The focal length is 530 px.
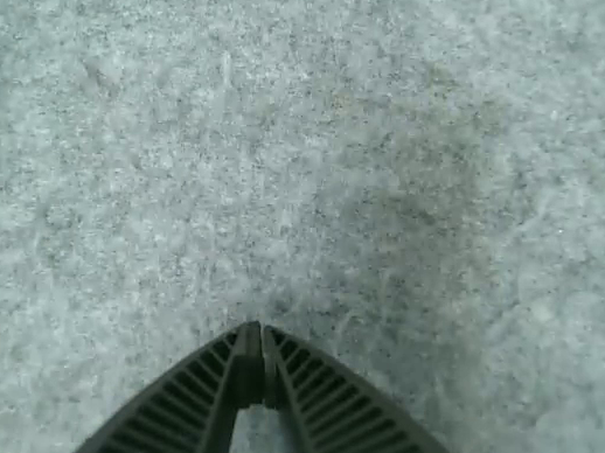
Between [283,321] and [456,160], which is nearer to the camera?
[283,321]

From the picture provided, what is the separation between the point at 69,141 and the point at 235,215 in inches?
2.30

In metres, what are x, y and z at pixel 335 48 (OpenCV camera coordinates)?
(0.012, -0.062, 0.188)

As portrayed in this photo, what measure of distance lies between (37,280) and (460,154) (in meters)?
0.139

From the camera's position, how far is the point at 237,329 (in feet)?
0.424

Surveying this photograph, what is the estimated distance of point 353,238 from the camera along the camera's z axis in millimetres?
167

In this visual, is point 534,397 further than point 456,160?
No

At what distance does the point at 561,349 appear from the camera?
160mm

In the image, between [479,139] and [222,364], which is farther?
[479,139]

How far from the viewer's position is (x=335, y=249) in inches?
6.50

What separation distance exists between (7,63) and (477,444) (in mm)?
189

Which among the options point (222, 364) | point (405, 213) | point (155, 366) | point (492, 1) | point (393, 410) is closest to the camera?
point (393, 410)

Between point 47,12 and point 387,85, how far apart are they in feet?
0.393

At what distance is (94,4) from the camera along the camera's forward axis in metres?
0.186

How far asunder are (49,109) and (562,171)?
0.559ft

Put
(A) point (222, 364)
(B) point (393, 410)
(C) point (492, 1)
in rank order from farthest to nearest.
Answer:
(C) point (492, 1), (A) point (222, 364), (B) point (393, 410)

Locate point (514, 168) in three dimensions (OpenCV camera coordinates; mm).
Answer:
(71, -19, 179)

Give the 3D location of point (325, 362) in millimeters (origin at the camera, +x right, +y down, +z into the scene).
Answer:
(5, 29, 111)

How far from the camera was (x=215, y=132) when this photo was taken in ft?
0.573

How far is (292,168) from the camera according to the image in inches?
6.80

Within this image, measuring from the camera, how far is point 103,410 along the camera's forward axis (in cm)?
14.4

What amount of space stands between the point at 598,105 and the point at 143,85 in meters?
0.157

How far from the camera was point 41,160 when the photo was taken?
0.166 meters
